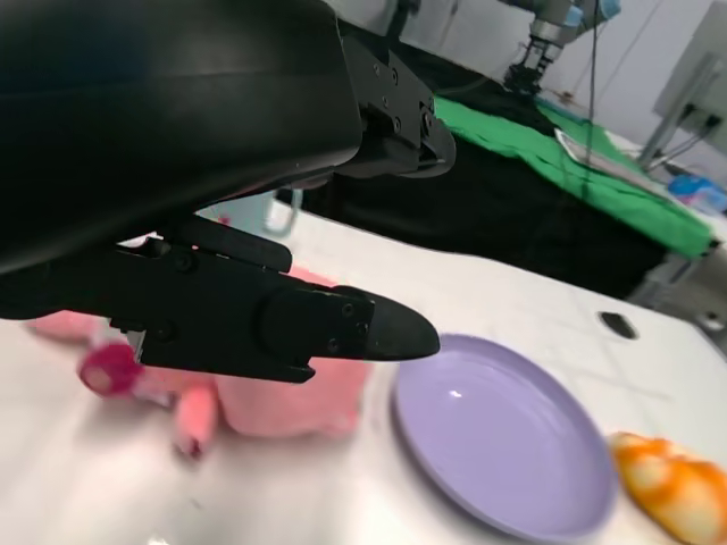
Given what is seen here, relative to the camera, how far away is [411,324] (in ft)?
0.41

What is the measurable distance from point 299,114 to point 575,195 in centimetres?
98.6

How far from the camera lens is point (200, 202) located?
7.1 centimetres

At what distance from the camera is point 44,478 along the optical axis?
9.87 inches

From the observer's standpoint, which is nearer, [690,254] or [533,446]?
[533,446]

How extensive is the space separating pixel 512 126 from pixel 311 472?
3.329 feet

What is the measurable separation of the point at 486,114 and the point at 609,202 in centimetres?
37.0

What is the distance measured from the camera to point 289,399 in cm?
28.9

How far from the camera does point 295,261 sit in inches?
20.43

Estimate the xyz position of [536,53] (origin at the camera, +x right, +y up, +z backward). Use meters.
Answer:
(0.443, 0.582, -1.186)

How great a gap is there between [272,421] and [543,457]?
258 millimetres

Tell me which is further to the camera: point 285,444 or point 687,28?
point 687,28

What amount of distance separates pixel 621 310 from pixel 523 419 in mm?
413

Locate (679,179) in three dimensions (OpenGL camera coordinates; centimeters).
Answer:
(95.9, 28.7, -138.0)

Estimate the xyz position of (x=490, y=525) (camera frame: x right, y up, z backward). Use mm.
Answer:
(90, -189, -333)

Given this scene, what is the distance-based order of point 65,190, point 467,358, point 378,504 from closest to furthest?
point 65,190
point 378,504
point 467,358

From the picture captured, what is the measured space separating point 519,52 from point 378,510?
122.8cm

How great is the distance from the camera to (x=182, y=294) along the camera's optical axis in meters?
0.09

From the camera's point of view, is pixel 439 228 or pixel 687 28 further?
pixel 687 28

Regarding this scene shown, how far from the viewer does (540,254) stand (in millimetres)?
1015

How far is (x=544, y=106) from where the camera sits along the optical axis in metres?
1.46

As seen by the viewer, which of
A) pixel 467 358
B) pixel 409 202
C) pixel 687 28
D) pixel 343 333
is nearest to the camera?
pixel 343 333

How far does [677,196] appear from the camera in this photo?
53.04 inches
